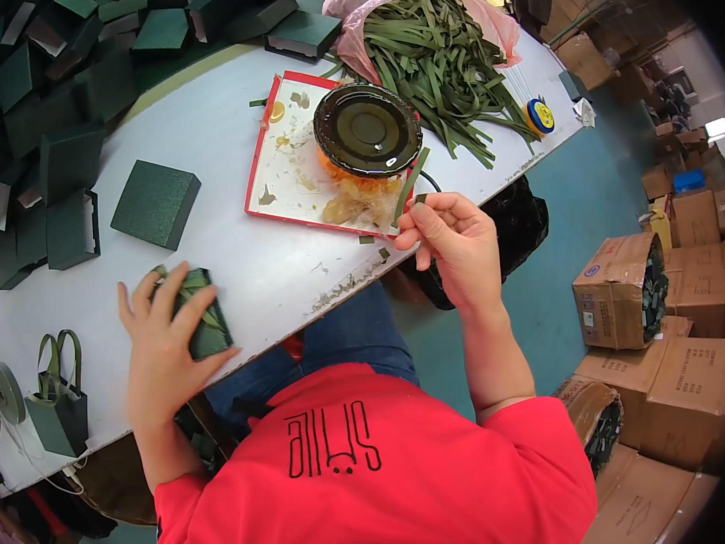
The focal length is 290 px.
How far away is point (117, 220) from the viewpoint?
23.9 cm

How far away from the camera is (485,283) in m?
0.245

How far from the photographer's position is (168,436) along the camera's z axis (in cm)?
20.9

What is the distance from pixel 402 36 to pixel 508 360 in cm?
45.9

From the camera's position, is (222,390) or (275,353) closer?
(222,390)

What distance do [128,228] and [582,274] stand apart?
1900 millimetres

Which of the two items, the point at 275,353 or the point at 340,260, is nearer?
the point at 340,260

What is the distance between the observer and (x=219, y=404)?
16.58 inches

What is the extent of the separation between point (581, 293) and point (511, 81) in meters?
1.358

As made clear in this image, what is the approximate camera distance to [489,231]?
244 mm

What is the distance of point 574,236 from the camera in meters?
1.384

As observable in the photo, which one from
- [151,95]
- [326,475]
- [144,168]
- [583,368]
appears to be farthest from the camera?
[583,368]

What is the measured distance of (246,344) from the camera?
1.003 feet

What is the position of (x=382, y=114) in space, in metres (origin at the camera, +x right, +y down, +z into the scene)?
(0.025, -0.173, 0.280)

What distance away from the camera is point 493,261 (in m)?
0.245

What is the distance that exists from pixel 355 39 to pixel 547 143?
421 millimetres

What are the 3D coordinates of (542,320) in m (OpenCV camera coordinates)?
(0.948, 0.250, 1.259)

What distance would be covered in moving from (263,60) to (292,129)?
147 millimetres

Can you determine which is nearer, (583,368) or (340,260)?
(340,260)

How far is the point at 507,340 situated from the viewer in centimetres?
27.8

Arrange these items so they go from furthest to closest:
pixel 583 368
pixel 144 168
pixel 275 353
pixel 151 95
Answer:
pixel 583 368, pixel 275 353, pixel 151 95, pixel 144 168

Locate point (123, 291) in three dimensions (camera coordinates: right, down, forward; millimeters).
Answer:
(-258, 23, 228)

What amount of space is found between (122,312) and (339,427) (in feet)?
0.836
